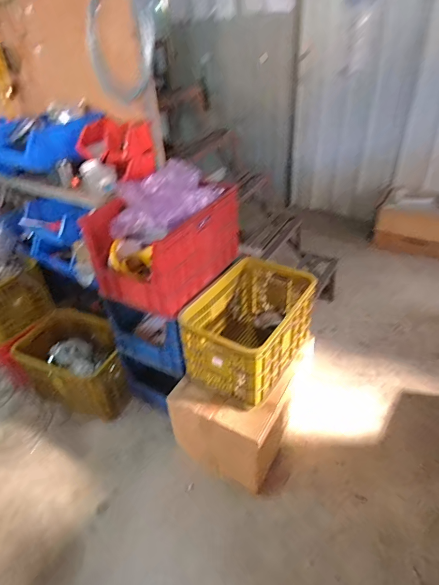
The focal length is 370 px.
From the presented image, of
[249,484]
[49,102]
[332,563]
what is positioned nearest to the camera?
[332,563]

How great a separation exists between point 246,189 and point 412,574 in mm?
1924

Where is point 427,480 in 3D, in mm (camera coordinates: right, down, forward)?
(837, 756, 1489)

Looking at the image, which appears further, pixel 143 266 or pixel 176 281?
pixel 143 266

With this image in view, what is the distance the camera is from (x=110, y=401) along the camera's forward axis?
65.86 inches

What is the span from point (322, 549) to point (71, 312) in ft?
4.962

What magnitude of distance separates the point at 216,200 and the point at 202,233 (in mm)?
139

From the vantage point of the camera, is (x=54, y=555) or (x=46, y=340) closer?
(x=54, y=555)

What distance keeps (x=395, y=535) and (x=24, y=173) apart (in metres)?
2.022

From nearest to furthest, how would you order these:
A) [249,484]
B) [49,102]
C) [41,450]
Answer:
[249,484]
[41,450]
[49,102]

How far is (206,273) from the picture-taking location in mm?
1492

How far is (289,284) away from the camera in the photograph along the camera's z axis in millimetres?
1583

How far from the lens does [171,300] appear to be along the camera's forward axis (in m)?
1.359

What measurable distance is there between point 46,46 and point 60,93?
0.654ft

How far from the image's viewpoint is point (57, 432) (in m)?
1.653

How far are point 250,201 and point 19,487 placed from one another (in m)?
1.860

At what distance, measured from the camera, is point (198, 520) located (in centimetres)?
138.2

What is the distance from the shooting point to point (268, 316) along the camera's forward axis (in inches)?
62.40

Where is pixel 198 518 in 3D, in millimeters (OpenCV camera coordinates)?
(-79, 842, 1386)

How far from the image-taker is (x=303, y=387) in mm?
1957

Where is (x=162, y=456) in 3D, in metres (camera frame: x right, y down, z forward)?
(-0.242, 0.694, 1.566)

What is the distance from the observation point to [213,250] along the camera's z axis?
1476mm

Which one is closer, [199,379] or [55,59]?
[199,379]
